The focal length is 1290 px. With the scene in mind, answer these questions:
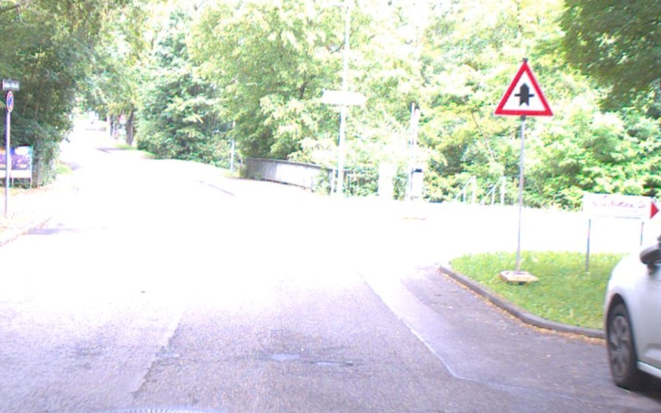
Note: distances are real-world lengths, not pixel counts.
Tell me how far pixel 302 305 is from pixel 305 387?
17.6ft

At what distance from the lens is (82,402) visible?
8.02 m

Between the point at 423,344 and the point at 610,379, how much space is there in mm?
2118

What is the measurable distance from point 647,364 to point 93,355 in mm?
4242

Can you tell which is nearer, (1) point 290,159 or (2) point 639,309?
(2) point 639,309

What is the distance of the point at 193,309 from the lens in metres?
13.6

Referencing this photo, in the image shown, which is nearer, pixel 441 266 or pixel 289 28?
pixel 441 266

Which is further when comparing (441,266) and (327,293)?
(441,266)

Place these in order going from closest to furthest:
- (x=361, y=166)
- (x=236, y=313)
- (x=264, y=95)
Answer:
(x=236, y=313) → (x=361, y=166) → (x=264, y=95)

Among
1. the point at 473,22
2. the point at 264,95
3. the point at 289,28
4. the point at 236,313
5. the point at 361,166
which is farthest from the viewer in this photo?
the point at 473,22

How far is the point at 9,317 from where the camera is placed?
40.7ft

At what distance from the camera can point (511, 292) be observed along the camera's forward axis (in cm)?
1561

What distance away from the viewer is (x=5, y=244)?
73.3 ft

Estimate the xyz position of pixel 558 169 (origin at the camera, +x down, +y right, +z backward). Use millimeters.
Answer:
(-1300, 8298, -46752)

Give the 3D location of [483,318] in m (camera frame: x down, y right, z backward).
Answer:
(1.13, 1.64, -13.72)

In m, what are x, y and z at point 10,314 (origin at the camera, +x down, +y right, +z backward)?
(1.01, -3.15, -12.69)

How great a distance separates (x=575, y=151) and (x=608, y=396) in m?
35.9

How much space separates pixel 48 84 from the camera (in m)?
45.2

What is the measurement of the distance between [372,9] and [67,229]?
3438 centimetres

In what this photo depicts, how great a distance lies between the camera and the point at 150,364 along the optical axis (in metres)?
9.68

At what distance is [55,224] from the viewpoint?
1118 inches

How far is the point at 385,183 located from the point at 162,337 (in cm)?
3158

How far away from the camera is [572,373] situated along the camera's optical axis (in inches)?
387
